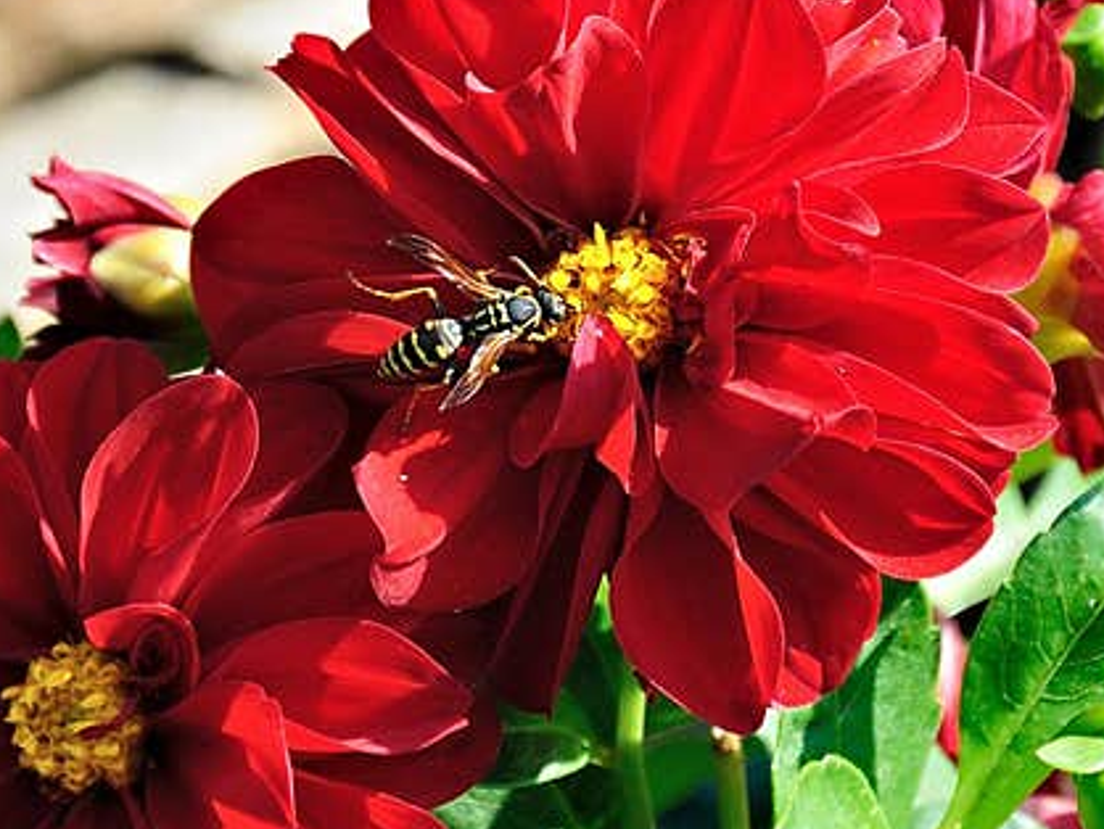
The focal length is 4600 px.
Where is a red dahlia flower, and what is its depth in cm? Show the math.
Pixel: (653, 291)
Endpoints: (305, 38), (954, 561)
Size in the image = sqrt((954 - 305)**2 + (561 - 38)**2) = 834 px
True size ~ 6.4 cm
Depth = focal length * true size / size in the image = 4600 * 6.4 / 834 = 35.3 cm
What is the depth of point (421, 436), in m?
0.352
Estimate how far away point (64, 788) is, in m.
0.364
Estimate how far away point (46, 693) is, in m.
0.363
